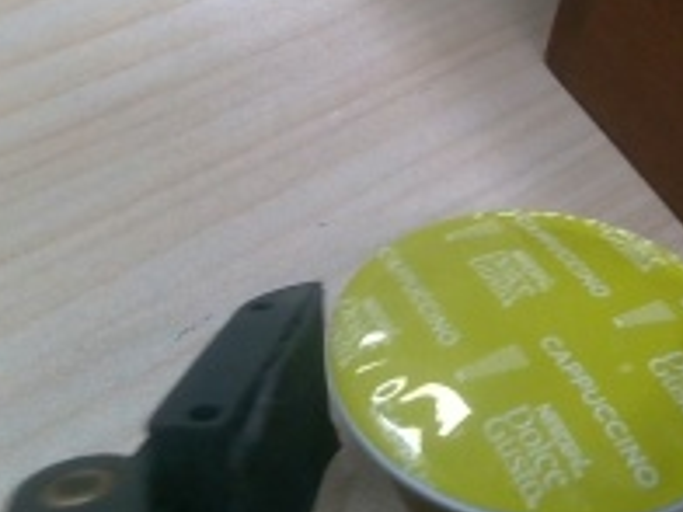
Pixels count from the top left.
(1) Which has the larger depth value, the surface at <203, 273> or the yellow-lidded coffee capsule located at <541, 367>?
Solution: The surface at <203, 273> sits farther back.
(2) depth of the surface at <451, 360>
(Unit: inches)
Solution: About 3.0in.
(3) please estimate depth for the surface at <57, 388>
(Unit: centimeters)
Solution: Looks like 12.6cm.
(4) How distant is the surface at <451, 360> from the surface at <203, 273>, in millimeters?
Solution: Looks like 68mm.
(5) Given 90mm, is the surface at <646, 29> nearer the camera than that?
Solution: No
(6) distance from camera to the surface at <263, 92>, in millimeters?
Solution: Close to 150mm.
